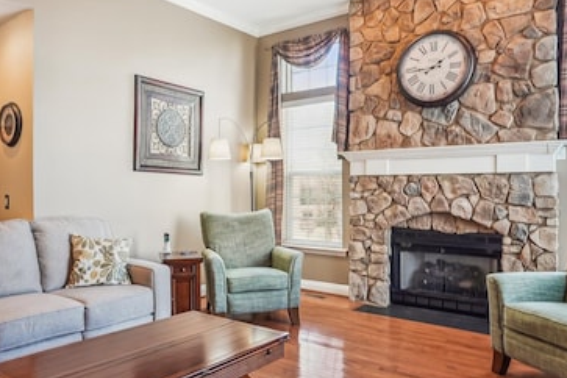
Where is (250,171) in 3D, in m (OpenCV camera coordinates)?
(-0.42, -0.23, 5.57)

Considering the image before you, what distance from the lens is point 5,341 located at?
8.11 ft

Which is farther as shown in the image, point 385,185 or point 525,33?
point 385,185

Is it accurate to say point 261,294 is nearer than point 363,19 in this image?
Yes

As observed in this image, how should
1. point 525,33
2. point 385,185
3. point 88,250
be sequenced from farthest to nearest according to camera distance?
point 385,185
point 525,33
point 88,250

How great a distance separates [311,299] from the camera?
5028 mm

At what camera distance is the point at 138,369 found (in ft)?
6.15

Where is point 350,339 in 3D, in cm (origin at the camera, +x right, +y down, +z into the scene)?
(51, 117, 369)

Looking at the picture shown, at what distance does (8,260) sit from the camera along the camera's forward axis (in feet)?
9.81

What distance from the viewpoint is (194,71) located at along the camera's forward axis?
483cm

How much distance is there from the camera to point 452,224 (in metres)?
4.42

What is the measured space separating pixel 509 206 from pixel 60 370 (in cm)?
367

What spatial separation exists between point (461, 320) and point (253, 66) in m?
3.61

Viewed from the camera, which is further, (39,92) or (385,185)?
(385,185)

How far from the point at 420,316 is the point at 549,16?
9.13ft

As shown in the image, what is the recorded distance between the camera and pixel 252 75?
564 centimetres

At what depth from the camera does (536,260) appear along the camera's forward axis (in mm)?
3988

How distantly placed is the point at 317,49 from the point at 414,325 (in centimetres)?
303

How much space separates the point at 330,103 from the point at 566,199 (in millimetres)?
2431

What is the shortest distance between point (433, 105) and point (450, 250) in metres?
1.37

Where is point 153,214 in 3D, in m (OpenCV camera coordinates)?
(-1.29, 0.25, 4.43)

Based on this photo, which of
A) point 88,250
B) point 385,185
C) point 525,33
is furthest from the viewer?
point 385,185

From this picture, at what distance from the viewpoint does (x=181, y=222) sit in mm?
4746
